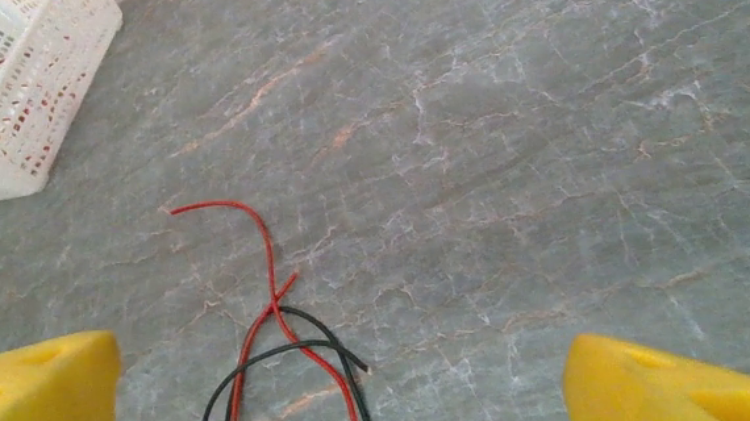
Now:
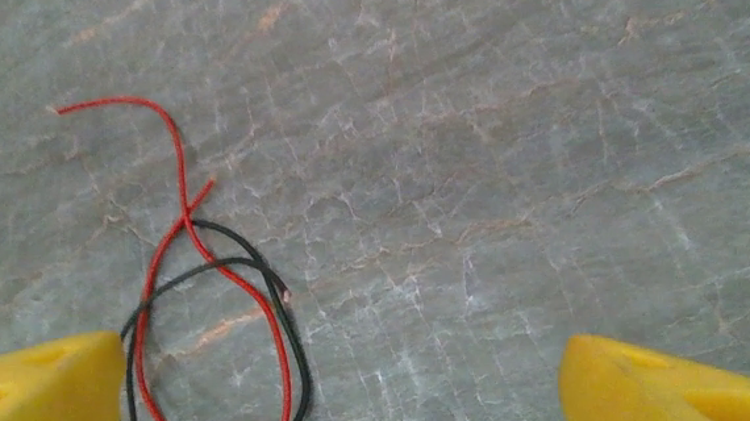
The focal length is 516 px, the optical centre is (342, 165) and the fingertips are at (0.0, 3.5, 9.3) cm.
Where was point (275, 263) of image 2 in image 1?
[349, 345]
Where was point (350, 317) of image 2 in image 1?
[413, 394]
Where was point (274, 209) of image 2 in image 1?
[347, 299]
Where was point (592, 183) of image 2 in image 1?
[616, 280]
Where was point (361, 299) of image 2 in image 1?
[422, 378]
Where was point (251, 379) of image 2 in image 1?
out of view
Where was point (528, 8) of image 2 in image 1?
[557, 131]
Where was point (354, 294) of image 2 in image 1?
[416, 373]
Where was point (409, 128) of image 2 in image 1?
[460, 231]
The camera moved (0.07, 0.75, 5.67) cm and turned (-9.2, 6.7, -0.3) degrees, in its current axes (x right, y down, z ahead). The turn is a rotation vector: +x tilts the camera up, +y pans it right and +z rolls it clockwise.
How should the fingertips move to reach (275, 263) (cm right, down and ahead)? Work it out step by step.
Match in image 1: (349, 345)
Lens distortion: small
With the camera's turn undone = (349, 345) rotated by (9.2, -6.7, 0.3) degrees = (289, 257)
Parallax in x = 289 - 275 = 14 px
Pixels from centre = 289 - 342 = -53 px
Depth = (focal length · move right - pixels from centre · move ahead) / parallax = (516 · 0.07 - (-53) · 5.67) / 14 = (36.12 - (-300.51)) / 14 = 336.63 / 14 = 24.0 cm
Right of the camera = (x - centre x) · depth / focal length = (275 - 342) · 24.0 / 516 = -3.1 cm
Down from the camera = (y - centre y) · depth / focal length = (263 - 165) · 24.0 / 516 = 4.6 cm
Offset = (right, down, depth) - fingertips = (-3.1, 4.6, 24.0) - (0.0, 3.5, 9.3) = (-3.1, 1.1, 14.7) cm
If I closed now, would that point be between the fingertips? no
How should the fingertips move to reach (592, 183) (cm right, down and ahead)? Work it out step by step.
Match in image 1: (616, 280)
Lens distortion: small
With the camera's turn undone = (616, 280) rotated by (9.2, -6.7, 0.3) degrees = (538, 193)
Parallax in x = 538 - 592 = -54 px
Pixels from centre = 538 - 342 = 196 px
Depth = (focal length · move right - pixels from centre · move ahead) / parallax = (516 · 0.07 - 196 · 5.67) / (-54) = (36.12 - 1111.32) / (-54) = -1075.2 / (-54) = 19.9 cm
Right of the camera = (x - centre x) · depth / focal length = (592 - 342) · 19.9 / 516 = 9.6 cm
Down from the camera = (y - centre y) · depth / focal length = (183 - 165) · 19.9 / 516 = 0.7 cm
Offset = (right, down, depth) - fingertips = (9.6, 0.7, 19.9) - (0.0, 3.5, 9.3) = (9.6, -2.8, 10.6) cm
If I closed now, would that point be between the fingertips? no
